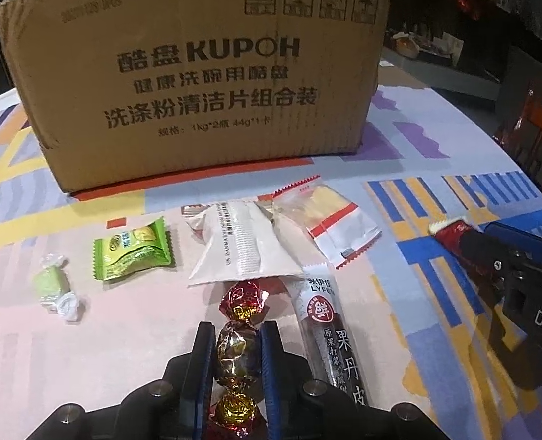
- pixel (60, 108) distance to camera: 5.5 in.
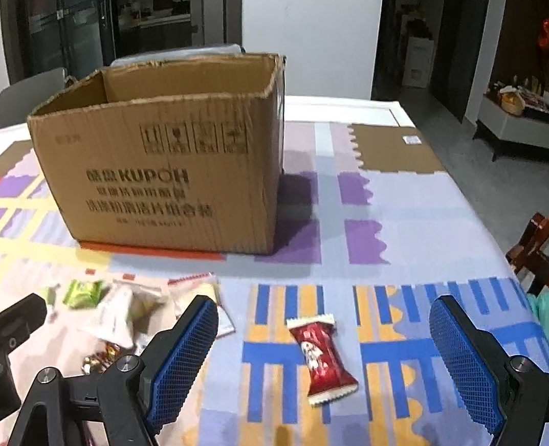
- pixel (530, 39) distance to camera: 57.0 in.
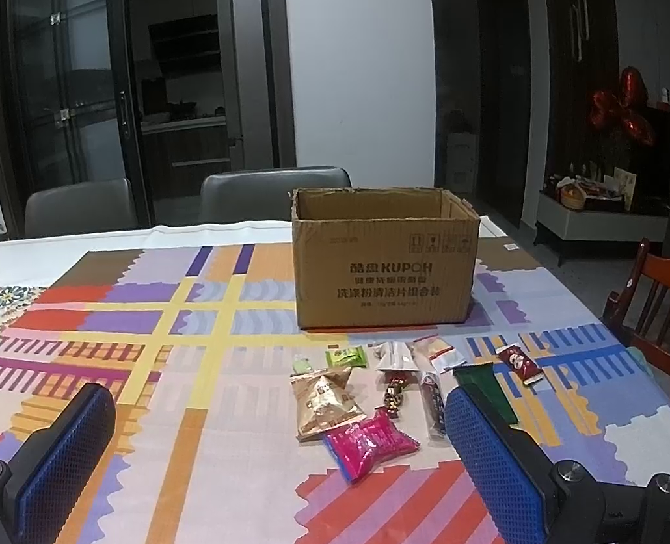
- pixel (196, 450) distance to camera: 13.4 in.
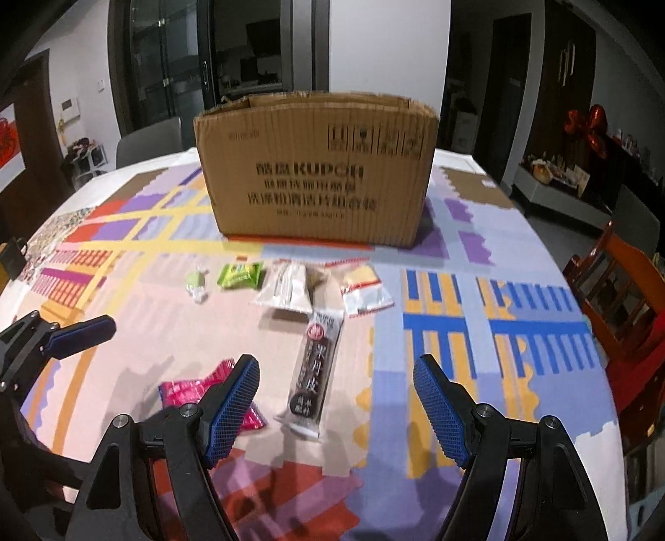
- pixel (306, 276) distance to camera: 8.6 in.
